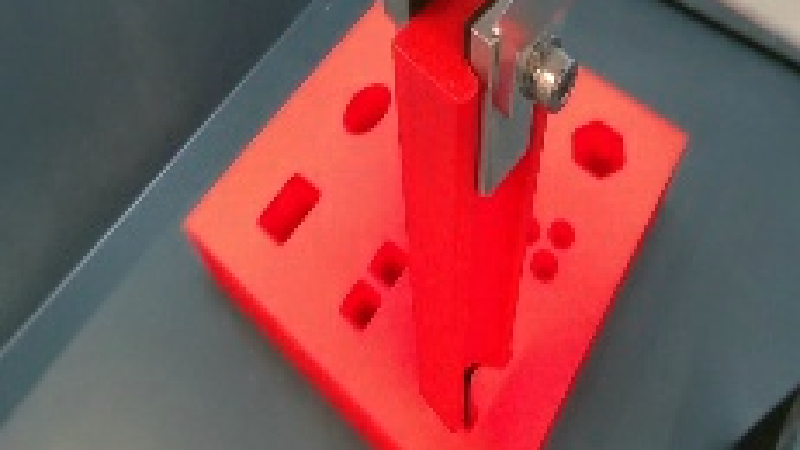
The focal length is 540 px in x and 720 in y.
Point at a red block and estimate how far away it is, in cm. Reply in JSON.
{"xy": [303, 230], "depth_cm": 32.2}
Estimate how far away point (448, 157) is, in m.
0.133
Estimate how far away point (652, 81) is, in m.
0.430
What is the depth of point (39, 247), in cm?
35.3
